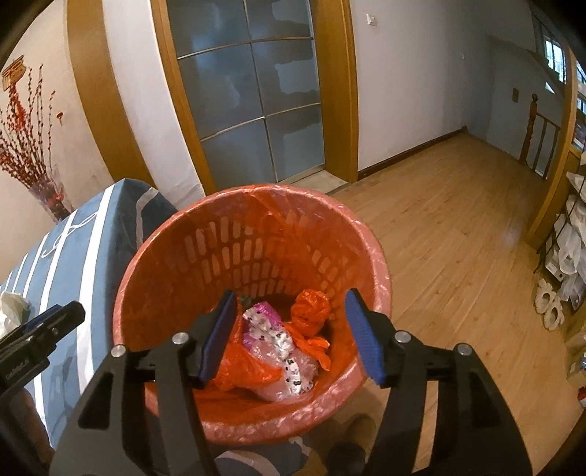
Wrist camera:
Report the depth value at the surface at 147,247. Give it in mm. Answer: Somewhere near 233 millimeters.
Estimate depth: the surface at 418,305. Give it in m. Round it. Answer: About 0.86 meters from the camera.
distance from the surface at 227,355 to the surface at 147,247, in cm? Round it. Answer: Just about 18 centimeters.
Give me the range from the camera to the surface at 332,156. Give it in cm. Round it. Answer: Approximately 157 centimeters.
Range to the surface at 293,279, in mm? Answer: It's about 370 millimeters away.
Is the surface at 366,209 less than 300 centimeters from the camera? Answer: Yep.
